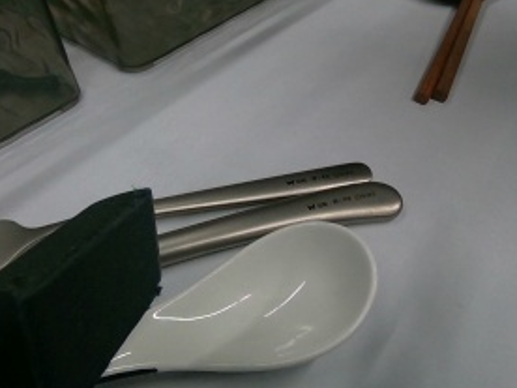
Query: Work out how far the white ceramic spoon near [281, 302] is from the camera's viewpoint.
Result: It's roughly 127 millimeters from the lens.
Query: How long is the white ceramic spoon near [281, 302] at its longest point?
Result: My estimate is 69 millimeters.
